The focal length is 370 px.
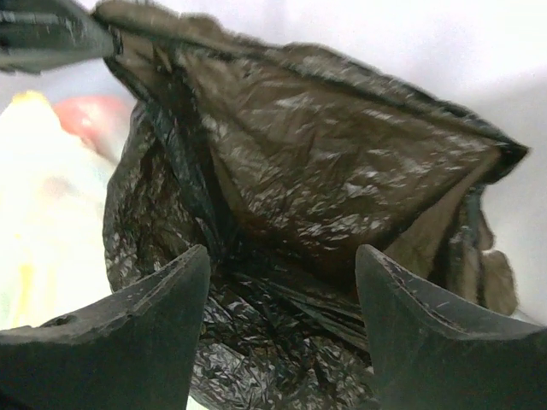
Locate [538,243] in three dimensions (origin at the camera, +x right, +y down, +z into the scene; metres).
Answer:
(0.407, 0.060, 0.551)

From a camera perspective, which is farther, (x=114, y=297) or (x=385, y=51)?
(x=385, y=51)

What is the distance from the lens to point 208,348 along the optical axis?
0.883 ft

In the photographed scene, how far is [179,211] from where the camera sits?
290 mm

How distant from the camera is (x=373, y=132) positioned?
11.15 inches

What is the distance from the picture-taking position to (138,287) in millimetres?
97

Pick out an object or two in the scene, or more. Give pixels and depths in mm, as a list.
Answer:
- crinkled bag (302, 179): 308 mm

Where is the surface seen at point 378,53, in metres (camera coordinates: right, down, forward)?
(0.152, -0.219, 0.527)

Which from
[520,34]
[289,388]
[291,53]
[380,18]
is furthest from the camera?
[380,18]

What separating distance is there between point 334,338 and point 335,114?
16.3 centimetres

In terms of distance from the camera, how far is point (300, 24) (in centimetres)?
58.4

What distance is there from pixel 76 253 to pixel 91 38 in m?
0.448

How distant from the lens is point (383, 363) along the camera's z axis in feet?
0.340

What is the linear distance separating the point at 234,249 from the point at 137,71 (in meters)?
0.153

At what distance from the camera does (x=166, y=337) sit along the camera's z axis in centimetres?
8.9

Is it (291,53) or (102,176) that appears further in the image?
(102,176)

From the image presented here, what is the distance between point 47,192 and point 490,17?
635mm

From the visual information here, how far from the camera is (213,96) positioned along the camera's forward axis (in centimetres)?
26.4
